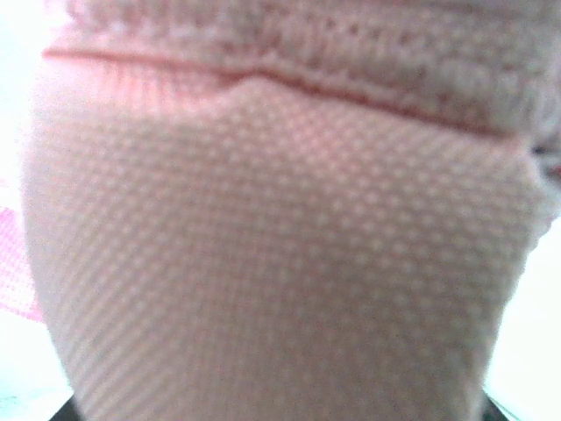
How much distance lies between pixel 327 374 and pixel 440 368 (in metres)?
0.02

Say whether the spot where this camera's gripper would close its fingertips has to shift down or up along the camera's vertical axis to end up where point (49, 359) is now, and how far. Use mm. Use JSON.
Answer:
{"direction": "down", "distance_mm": 29}

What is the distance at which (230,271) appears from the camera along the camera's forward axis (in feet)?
0.17

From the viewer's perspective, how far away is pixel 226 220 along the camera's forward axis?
53 mm

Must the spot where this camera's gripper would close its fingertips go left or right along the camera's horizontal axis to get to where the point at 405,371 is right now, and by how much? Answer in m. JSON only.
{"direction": "right", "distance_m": 0.018}

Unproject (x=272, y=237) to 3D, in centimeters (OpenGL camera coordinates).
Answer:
(-0.1, -0.4, -5.2)

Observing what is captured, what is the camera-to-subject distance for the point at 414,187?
5.2 centimetres

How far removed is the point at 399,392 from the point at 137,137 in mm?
56

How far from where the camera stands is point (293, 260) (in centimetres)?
5.2

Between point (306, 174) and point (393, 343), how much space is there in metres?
0.03

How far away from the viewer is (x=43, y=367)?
133mm

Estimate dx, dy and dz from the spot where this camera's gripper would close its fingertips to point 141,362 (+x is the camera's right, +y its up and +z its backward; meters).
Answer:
(-0.023, 0.005, 0.041)

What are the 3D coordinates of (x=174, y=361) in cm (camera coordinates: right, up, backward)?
(-1.6, -2.4, -5.4)

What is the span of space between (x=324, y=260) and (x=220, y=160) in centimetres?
2.2

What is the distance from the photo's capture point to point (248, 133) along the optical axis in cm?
5.3

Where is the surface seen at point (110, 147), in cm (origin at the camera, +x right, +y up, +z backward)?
(-2.7, 1.0, -5.4)

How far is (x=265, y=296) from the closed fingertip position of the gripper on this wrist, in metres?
0.05

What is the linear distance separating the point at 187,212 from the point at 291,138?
2.0 cm

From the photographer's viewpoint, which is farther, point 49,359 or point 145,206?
point 49,359

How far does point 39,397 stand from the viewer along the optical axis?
138mm

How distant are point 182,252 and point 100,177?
0.058 ft

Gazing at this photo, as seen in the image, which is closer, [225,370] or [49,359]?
[225,370]

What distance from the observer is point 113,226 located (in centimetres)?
5.4

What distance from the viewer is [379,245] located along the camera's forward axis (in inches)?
2.03
